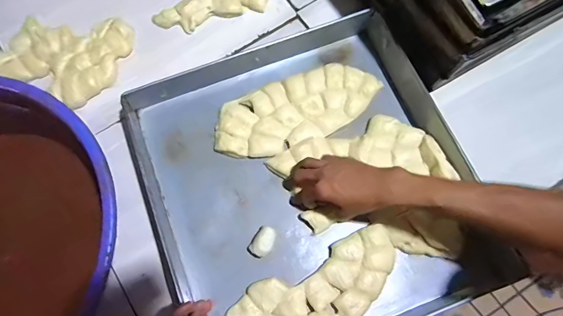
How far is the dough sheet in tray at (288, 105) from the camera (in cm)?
59.0
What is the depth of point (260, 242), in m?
0.520
